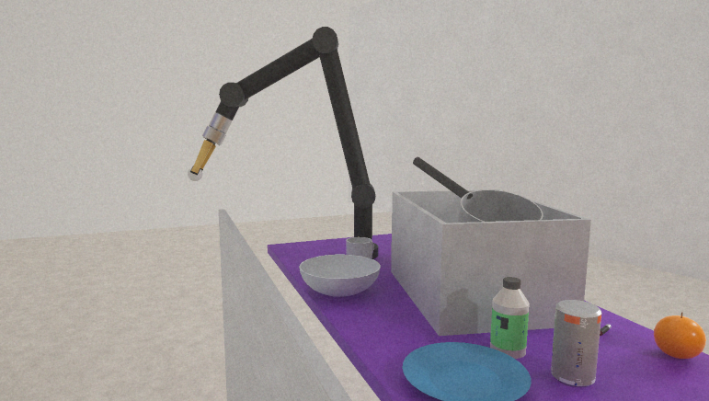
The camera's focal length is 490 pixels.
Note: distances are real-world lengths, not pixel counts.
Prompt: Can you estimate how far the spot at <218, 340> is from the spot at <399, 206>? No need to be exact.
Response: 173 centimetres

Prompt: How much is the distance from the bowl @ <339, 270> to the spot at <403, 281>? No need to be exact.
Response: 17 centimetres

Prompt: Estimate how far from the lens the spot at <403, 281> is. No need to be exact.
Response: 122 centimetres

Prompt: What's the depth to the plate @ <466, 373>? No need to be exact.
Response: 81 centimetres

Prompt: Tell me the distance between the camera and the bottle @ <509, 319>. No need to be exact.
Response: 86 centimetres

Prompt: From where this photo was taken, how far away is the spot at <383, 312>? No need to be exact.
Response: 107 centimetres

